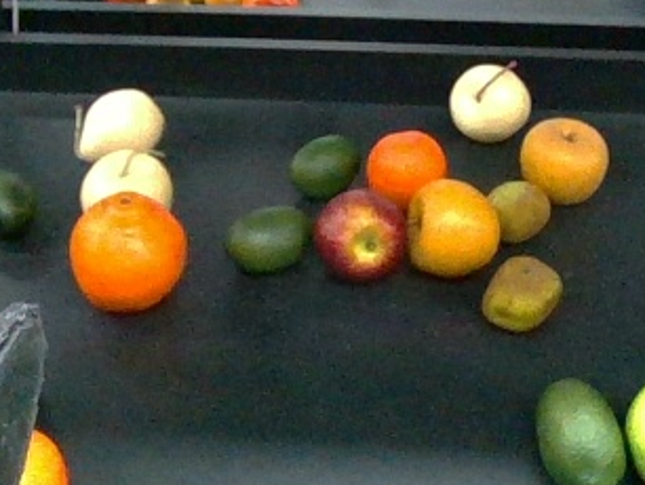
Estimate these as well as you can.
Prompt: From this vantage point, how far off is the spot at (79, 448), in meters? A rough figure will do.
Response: The spot at (79, 448) sits about 0.62 m away.

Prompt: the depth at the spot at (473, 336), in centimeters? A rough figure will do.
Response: I'd say 70 cm.

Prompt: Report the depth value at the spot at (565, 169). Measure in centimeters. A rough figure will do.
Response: I'd estimate 81 cm.

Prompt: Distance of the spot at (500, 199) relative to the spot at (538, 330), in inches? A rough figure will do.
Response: It comes to 5 in.

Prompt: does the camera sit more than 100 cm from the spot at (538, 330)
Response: No

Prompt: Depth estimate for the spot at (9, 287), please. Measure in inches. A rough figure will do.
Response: Estimated at 29 in.

